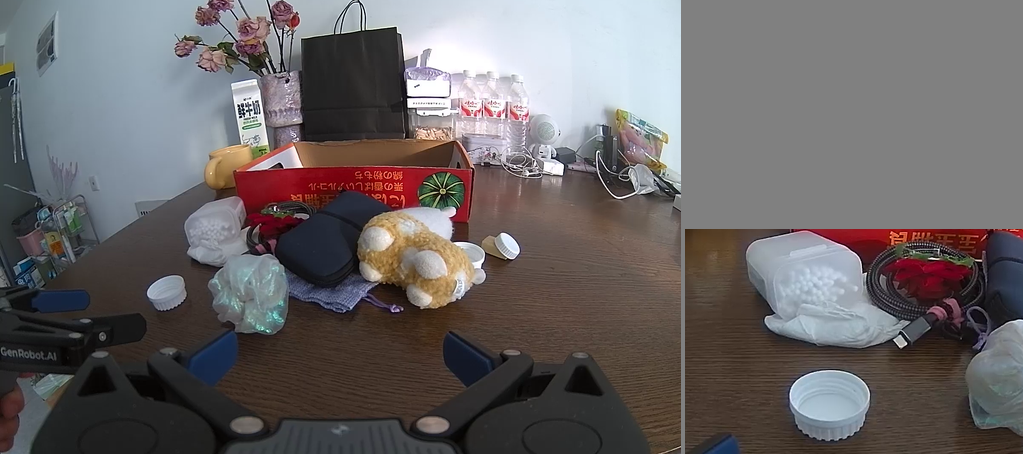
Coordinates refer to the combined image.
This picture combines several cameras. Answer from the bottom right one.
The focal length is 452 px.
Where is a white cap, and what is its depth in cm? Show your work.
Position in the image: (830, 404)
Edges: (789, 405), (869, 405)
Span in pixels = 869 − 789 = 80 px
Real span ≈ 4.1 cm
Distance from the camera = focal length × real span / span in pixels = 452 × 4.1 / 80 = 23.2 cm
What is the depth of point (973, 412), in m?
0.237
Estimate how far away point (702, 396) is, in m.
0.244
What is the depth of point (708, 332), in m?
0.304
